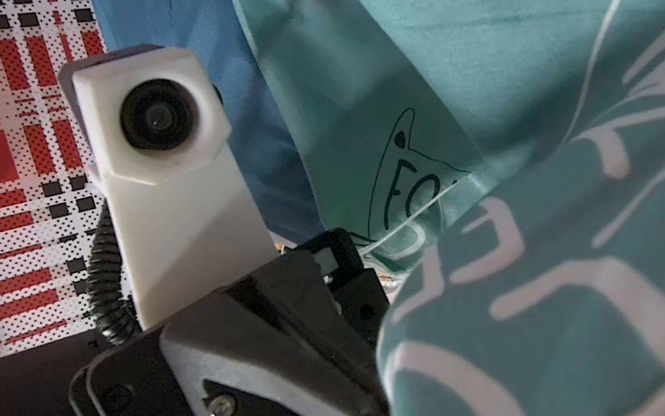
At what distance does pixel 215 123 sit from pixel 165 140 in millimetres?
16

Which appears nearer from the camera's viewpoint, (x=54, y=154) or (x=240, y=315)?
(x=240, y=315)

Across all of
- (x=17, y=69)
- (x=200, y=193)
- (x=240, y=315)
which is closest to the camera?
(x=240, y=315)

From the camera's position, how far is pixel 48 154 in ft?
2.629

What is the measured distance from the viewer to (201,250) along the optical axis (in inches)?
7.01

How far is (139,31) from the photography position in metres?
0.375

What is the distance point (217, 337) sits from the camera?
14.4 cm

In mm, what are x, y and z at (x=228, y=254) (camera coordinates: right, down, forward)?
(-34, 15, 182)

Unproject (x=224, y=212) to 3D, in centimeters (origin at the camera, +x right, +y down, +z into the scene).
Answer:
(-3.5, 0.1, 17.9)

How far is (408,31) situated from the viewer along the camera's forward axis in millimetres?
142

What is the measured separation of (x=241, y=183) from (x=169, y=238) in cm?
2.8

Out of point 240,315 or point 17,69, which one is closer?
point 240,315

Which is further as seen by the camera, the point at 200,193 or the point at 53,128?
the point at 53,128

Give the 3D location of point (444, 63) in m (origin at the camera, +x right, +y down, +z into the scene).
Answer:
(0.033, -0.039, 0.138)

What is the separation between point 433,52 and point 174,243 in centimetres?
10.2

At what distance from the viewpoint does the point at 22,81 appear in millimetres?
792

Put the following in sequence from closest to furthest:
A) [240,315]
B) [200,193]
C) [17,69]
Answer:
[240,315] < [200,193] < [17,69]

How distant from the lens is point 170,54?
0.161m

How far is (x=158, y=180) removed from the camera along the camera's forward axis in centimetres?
16.6

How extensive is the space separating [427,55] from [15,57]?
81.3 centimetres

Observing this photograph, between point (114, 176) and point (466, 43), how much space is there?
0.111 metres

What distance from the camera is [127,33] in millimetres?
384

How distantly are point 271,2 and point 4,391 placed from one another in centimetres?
18.2
